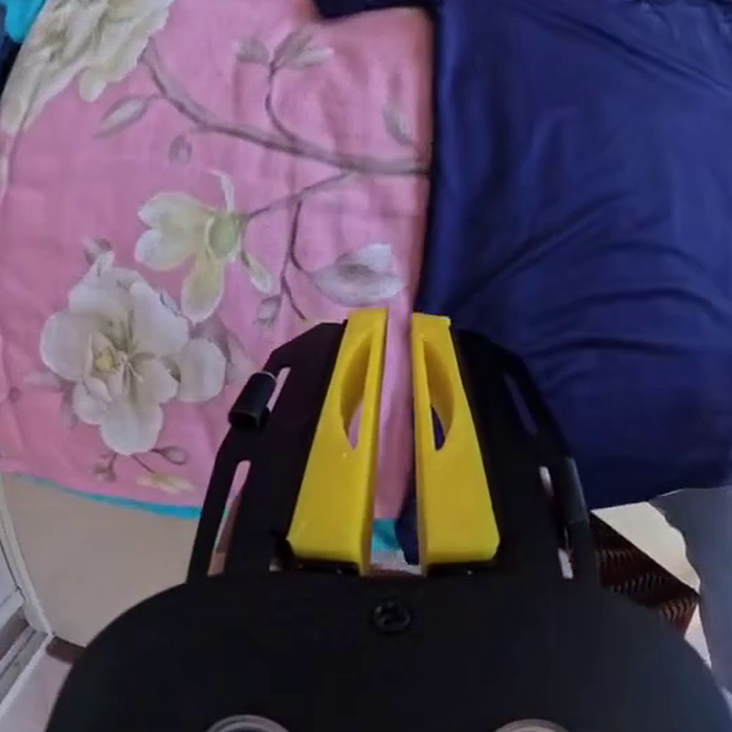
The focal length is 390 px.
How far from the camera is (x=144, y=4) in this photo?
0.602 ft

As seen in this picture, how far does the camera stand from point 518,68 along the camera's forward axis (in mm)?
214

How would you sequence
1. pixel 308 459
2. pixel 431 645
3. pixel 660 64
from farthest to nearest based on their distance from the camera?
pixel 660 64 → pixel 308 459 → pixel 431 645

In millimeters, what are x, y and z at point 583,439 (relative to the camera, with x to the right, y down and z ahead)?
(168, 63, 275)

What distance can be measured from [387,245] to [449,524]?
19.5 cm

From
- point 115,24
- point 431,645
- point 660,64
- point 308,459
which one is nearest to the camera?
point 431,645

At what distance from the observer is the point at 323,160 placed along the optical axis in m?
0.216

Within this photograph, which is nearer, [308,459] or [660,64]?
[308,459]

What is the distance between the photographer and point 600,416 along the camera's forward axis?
0.889 feet

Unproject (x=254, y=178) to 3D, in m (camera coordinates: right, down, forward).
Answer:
(-0.069, -0.110, 0.212)

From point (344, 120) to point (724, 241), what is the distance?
1.197ft

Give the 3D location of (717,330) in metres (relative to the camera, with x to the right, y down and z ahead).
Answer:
(0.327, -0.021, 0.268)

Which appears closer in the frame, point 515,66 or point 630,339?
point 515,66

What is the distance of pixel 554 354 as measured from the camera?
25.5 centimetres

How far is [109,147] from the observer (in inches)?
7.76

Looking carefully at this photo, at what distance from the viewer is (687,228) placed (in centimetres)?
25.1

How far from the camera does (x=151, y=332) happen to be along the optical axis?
225 mm

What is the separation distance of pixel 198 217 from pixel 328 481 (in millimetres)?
199

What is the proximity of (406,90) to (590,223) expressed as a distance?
16.2 cm

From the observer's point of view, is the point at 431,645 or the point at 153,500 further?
the point at 153,500

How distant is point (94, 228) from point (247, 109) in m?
0.124

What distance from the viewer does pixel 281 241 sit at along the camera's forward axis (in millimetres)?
224

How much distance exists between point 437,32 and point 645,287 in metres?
0.253
